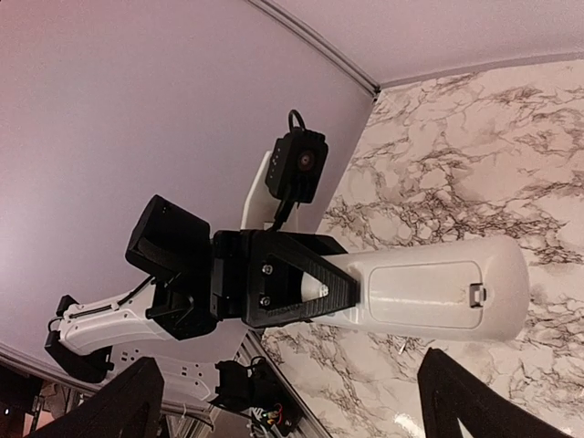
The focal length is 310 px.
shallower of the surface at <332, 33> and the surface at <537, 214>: the surface at <537, 214>
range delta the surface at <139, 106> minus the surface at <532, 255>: 0.29 m
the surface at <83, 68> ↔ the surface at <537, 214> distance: 0.84 m
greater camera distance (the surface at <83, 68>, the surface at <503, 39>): the surface at <83, 68>
